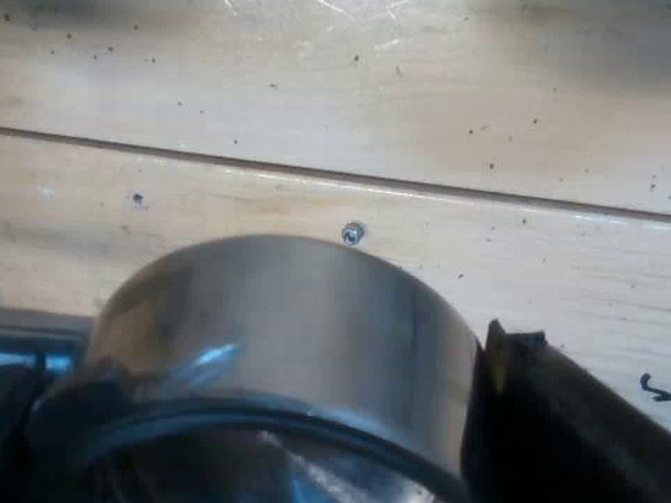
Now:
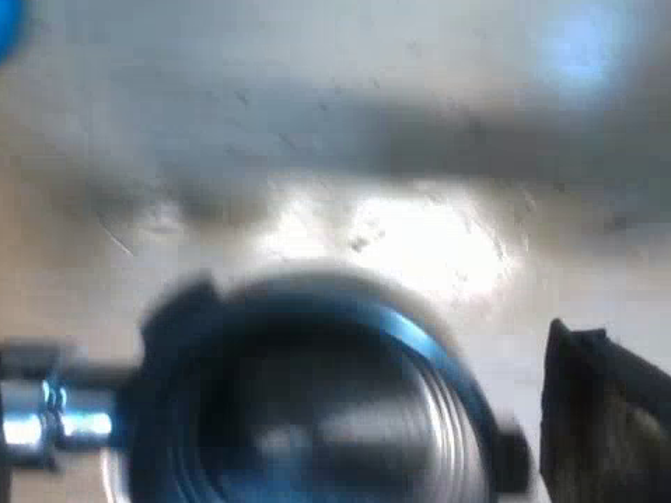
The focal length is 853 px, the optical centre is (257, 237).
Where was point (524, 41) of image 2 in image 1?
out of view
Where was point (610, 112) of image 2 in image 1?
out of view
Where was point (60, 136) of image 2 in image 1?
out of view
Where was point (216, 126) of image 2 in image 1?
out of view
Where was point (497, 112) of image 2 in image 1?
out of view
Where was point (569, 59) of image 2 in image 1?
out of view
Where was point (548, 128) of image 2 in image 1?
out of view
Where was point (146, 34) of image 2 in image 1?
out of view
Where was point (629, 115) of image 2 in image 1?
out of view
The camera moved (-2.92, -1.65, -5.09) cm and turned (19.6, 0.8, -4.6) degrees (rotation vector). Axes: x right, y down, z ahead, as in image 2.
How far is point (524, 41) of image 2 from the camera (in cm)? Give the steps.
Same point in image 1: out of view, so can't triangulate
Depth ≈ 21.9 cm
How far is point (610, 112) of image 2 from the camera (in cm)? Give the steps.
Same point in image 1: out of view, so can't triangulate
Depth ≈ 21.5 cm
